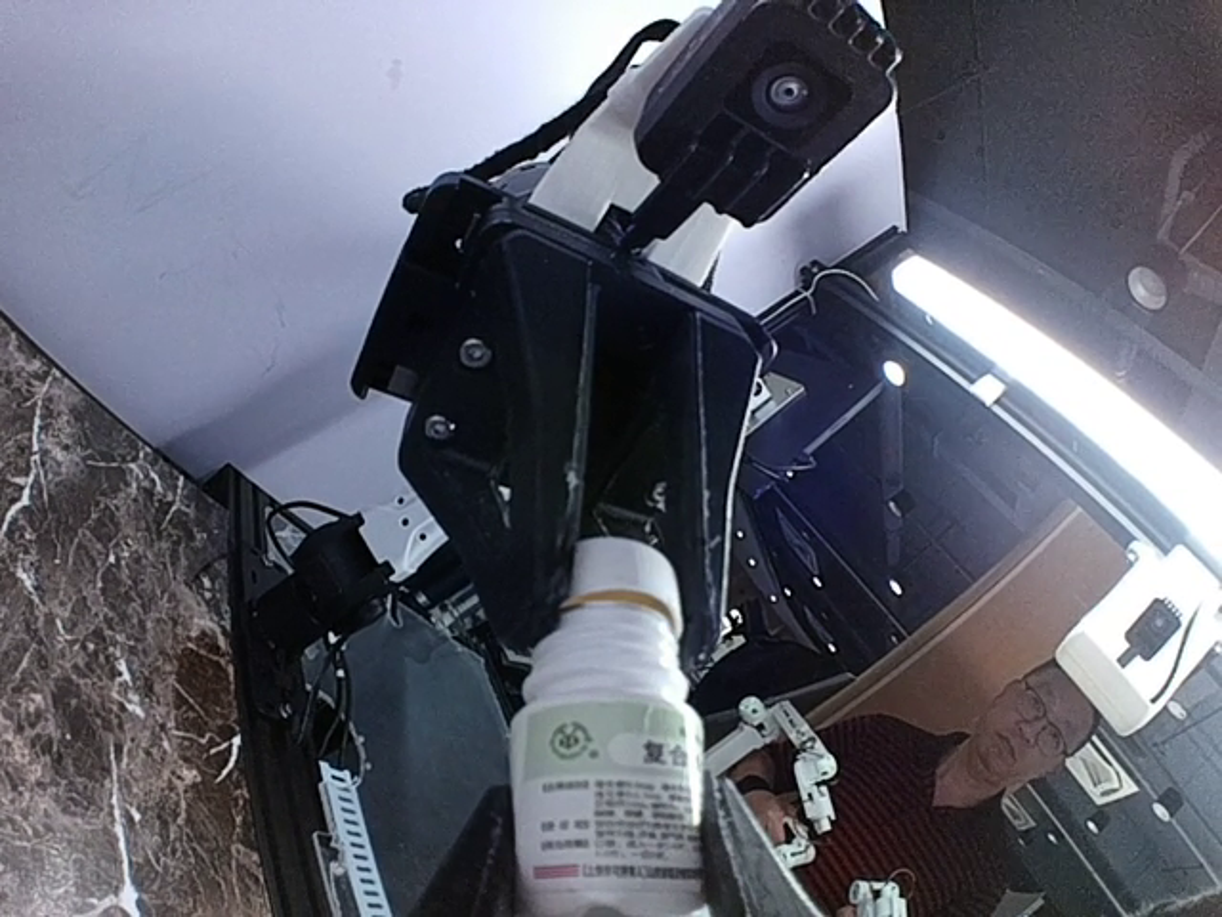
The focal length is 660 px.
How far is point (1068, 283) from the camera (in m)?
2.001
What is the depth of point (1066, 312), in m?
2.041
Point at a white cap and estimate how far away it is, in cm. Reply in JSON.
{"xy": [613, 568], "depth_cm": 10.1}
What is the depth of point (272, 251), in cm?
54.7
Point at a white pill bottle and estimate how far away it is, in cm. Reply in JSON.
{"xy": [604, 736], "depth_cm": 8.0}
